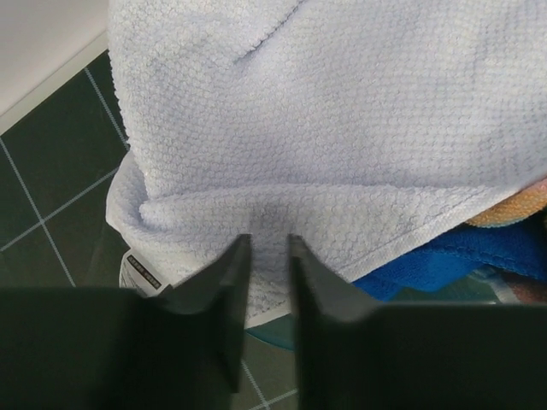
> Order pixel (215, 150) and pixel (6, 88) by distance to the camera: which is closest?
Pixel (215, 150)
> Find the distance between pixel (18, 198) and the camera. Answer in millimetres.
About 288 mm
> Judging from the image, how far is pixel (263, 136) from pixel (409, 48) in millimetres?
About 86 mm
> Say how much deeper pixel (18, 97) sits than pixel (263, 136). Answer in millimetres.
About 99 mm
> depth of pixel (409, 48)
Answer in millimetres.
About 168 mm
